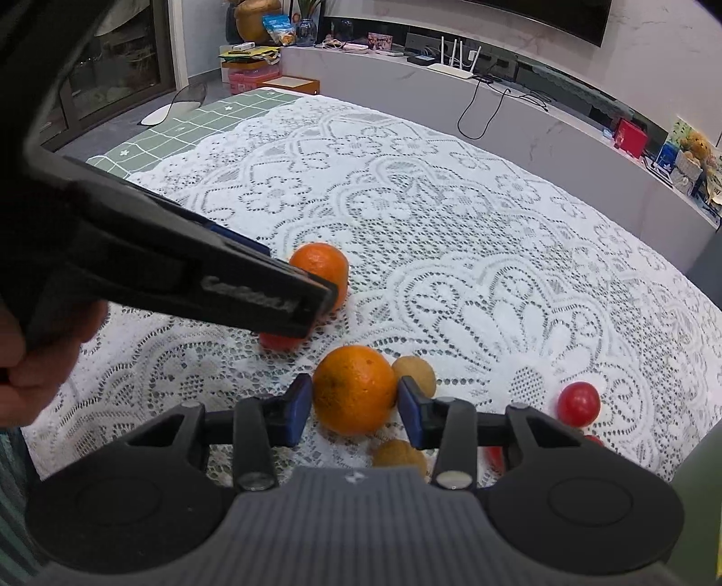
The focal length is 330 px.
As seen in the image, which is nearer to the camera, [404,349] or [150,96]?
[404,349]

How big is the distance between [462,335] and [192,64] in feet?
9.073

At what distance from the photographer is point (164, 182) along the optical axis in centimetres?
31.4

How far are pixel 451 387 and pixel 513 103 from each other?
1394 millimetres

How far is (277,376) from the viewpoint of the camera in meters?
0.190

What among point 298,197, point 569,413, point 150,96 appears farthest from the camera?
point 150,96

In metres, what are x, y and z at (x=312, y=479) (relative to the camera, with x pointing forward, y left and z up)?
(0.053, 0.008, -0.030)

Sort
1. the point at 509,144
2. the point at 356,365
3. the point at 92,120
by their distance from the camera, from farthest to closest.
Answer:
the point at 92,120, the point at 509,144, the point at 356,365

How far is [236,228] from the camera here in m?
0.266

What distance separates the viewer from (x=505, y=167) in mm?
392

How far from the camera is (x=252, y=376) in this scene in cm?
19.0

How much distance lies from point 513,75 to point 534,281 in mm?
1545

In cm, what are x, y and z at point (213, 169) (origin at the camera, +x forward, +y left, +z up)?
(33.2, 15.8, 15.0)

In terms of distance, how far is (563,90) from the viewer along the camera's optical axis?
113.2cm

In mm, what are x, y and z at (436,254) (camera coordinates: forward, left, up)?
(268, -65, 40)

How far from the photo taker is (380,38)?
4.706 ft

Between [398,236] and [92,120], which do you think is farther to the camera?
[92,120]

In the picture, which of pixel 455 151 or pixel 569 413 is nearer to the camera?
pixel 569 413

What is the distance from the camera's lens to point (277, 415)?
101 millimetres

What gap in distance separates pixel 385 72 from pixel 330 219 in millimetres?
1483

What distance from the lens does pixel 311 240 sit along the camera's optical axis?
26.4 cm

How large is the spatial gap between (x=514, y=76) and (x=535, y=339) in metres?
1.618

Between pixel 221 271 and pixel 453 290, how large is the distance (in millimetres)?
196
